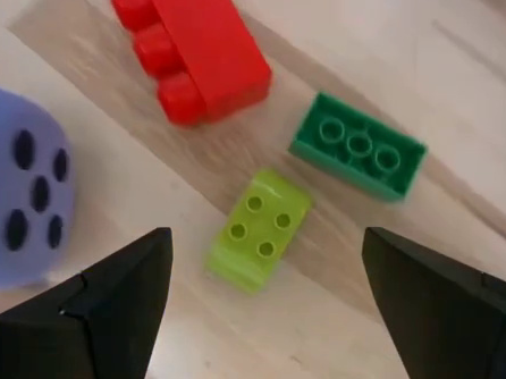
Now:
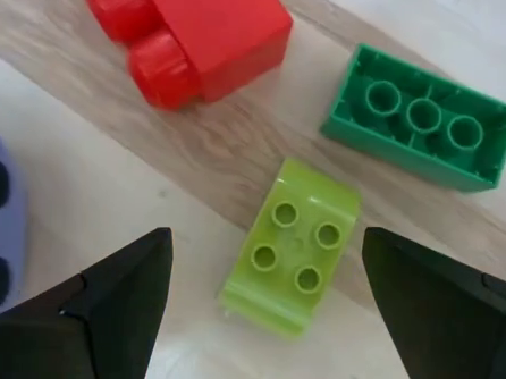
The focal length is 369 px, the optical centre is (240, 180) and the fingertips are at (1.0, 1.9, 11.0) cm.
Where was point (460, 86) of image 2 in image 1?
[385, 127]
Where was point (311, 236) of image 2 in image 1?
[271, 220]
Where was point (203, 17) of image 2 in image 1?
[211, 65]
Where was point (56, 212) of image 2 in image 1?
[95, 190]
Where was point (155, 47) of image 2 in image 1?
[177, 82]
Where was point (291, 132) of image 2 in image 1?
[268, 148]
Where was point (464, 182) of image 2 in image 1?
[383, 193]
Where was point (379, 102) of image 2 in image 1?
[330, 133]
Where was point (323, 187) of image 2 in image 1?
[284, 188]
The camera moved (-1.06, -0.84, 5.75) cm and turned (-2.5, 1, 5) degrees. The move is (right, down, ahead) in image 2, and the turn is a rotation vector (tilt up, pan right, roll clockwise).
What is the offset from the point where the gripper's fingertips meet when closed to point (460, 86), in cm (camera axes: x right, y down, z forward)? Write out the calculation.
In image 1: (385, 127)
Lens distortion: small
Without the rotation = (385, 127) rotated by (2.5, -1, -5) degrees = (373, 99)
Disparity in x = 373 - 460 = -87 px
Pixels from centre = 373 - 240 = 133 px
Depth = (focal length × move right - pixels from centre × move ahead) / disparity = (369 × (-1.06) - 133 × 5.75) / (-87) = (-391.14 - 764.75) / (-87) = -1155.89 / (-87) = 13.3 cm
Right of the camera = (x - centre x) × depth / focal length = (460 - 240) × 13.3 / 369 = 7.9 cm
Down from the camera = (y - centre y) × depth / focal length = (86 - 180) × 13.3 / 369 = -3.4 cm
Offset = (right, down, depth) - fingertips = (7.9, -3.4, 13.3) - (1.0, 1.9, 11.0) = (6.9, -5.3, 2.3) cm
If I closed now, would that point be between the fingertips? no
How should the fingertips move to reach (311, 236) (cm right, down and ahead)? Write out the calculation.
In image 1: (271, 220)
Lens distortion: small
Without the rotation = (271, 220) rotated by (2.5, -1, -5) degrees = (267, 201)
Disparity in x = 267 - 311 = -44 px
Pixels from centre = 267 - 240 = 27 px
Depth = (focal length × move right - pixels from centre × move ahead) / disparity = (369 × (-1.06) - 27 × 5.75) / (-44) = (-391.14 - 155.25) / (-44) = -546.39 / (-44) = 12.4 cm
Right of the camera = (x - centre x) × depth / focal length = (311 - 240) × 12.4 / 369 = 2.4 cm
Down from the camera = (y - centre y) × depth / focal length = (236 - 180) × 12.4 / 369 = 1.9 cm
Offset = (right, down, depth) - fingertips = (2.4, 1.9, 12.4) - (1.0, 1.9, 11.0) = (1.4, 0.0, 1.4) cm
If I closed now, would that point be between the fingertips? maybe
